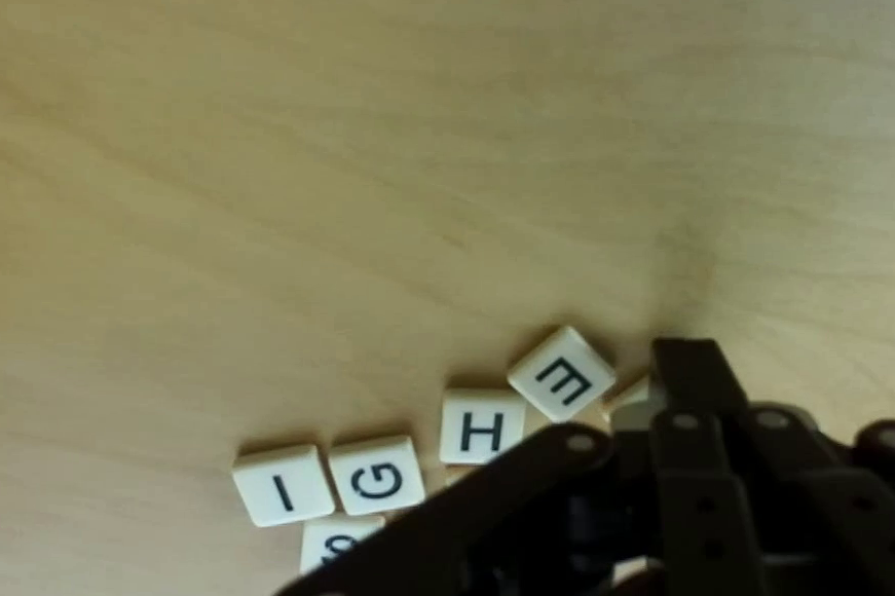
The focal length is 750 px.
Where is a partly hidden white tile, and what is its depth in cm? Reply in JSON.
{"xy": [332, 534], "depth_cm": 18.1}
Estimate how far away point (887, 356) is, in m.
0.185
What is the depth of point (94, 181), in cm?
13.8
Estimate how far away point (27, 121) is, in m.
0.132
